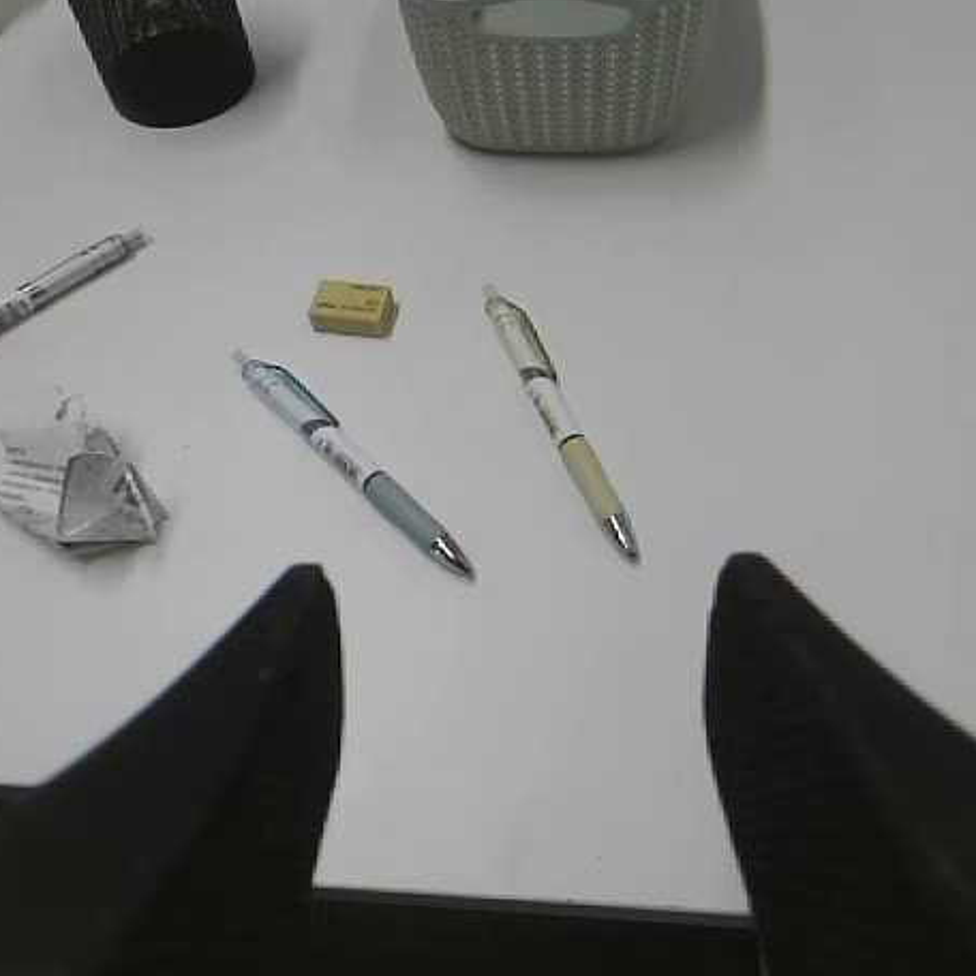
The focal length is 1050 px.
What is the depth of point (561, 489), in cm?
39.7
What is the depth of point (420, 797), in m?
0.330
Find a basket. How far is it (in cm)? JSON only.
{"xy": [555, 43], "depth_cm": 45.0}
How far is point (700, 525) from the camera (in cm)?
38.5
